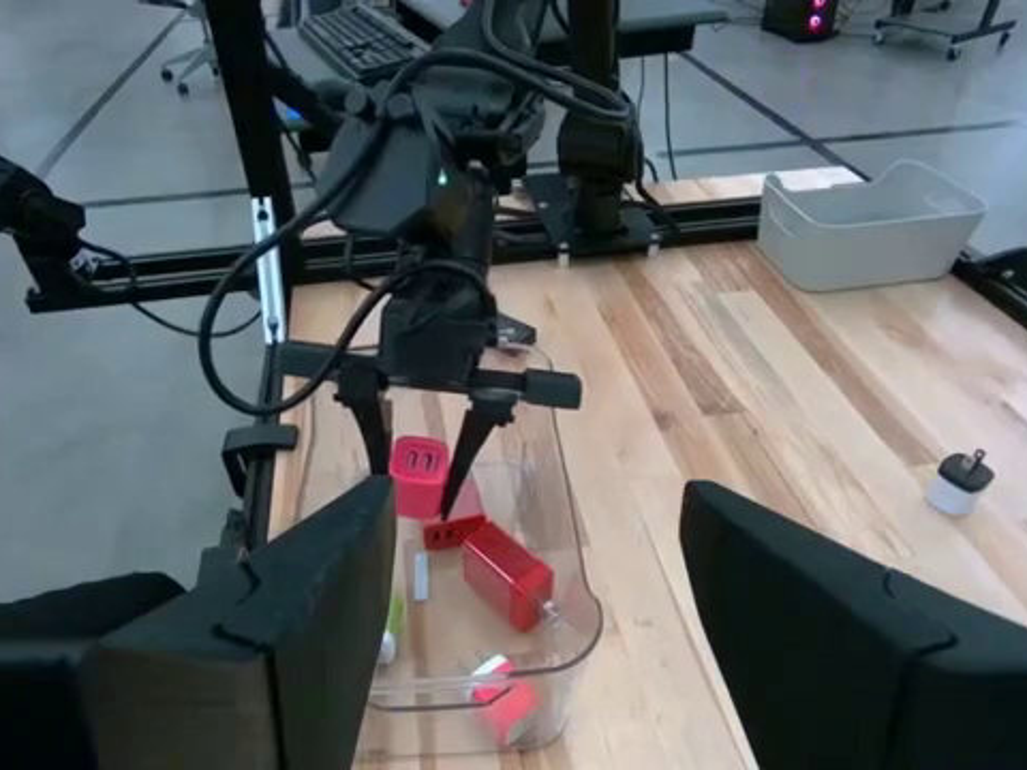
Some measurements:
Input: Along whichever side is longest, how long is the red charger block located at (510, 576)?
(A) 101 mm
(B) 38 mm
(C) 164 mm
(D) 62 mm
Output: (D) 62 mm
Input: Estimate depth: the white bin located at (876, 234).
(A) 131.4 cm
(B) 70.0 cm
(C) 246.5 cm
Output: (B) 70.0 cm
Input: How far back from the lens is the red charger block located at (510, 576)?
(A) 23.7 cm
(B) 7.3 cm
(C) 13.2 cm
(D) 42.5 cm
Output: (D) 42.5 cm
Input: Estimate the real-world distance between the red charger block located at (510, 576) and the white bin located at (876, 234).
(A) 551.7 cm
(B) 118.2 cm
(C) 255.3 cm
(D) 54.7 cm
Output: (D) 54.7 cm
